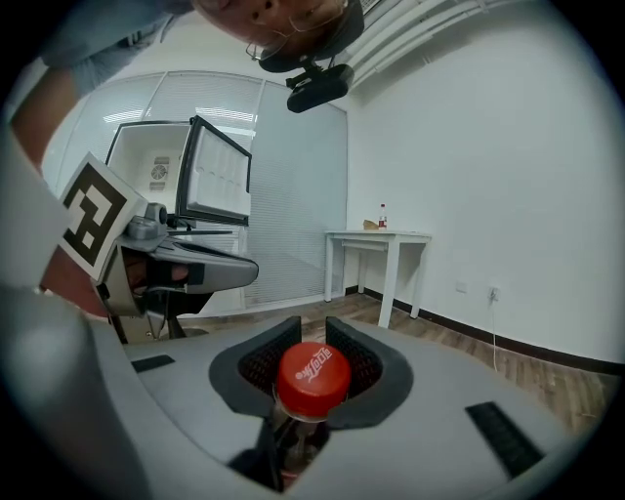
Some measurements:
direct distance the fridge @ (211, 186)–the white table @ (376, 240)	0.96 m
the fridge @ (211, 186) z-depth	0.54 m
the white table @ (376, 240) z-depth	0.92 m
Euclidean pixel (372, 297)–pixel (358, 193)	1.21 m
